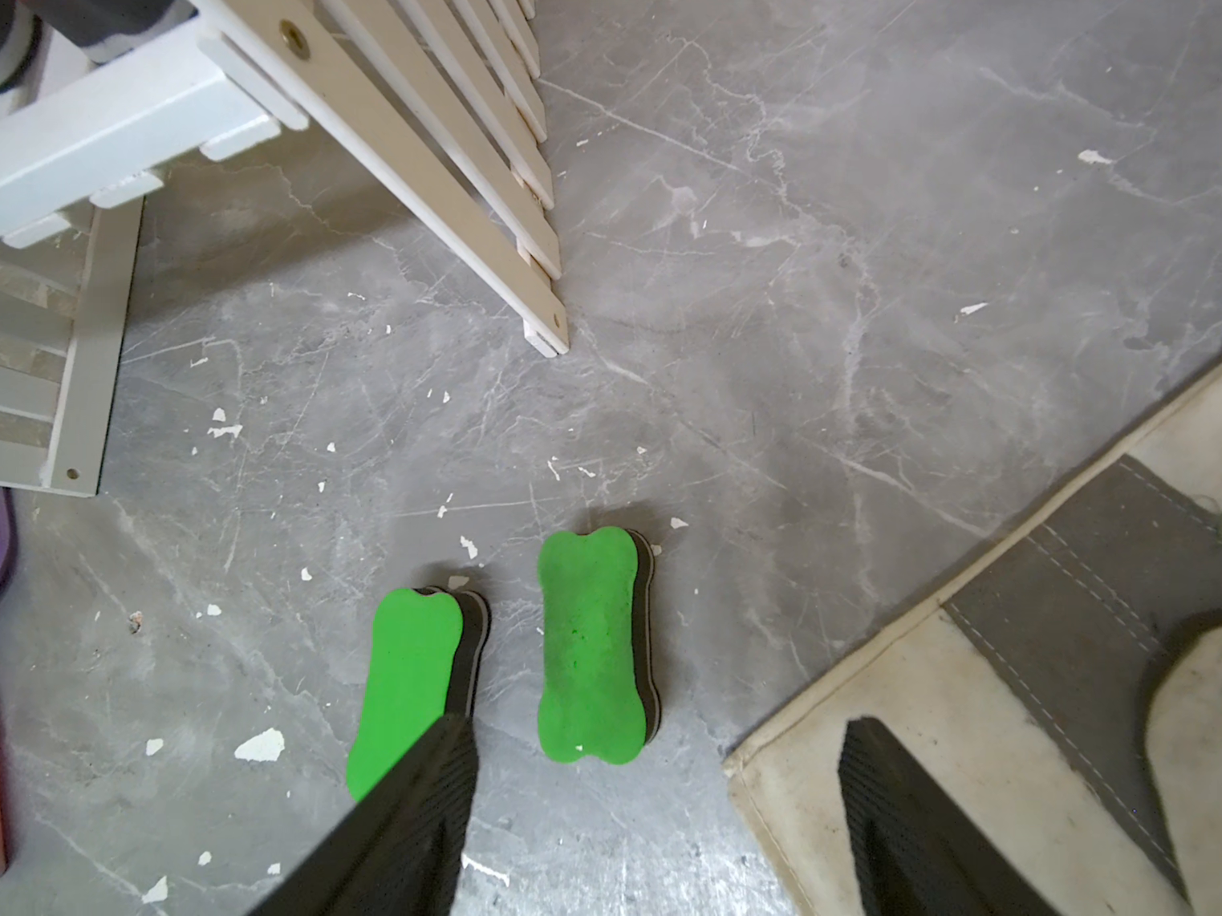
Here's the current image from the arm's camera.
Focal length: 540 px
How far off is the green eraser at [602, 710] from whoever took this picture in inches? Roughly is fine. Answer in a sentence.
That's 7in.

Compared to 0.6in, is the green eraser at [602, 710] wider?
Yes.

